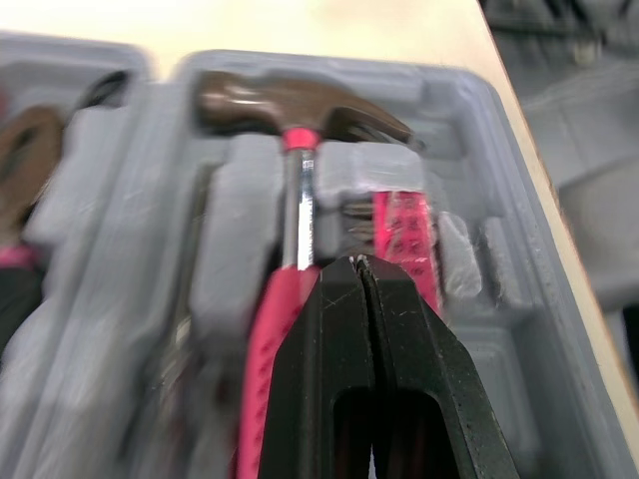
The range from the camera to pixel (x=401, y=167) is 12.8 cm.
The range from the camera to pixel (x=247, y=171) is 12.2 cm.
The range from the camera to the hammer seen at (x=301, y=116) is 13.7 cm.
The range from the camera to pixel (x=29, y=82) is 13.8 cm.
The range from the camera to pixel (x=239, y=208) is 11.5 cm.
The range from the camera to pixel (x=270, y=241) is 11.1 cm.
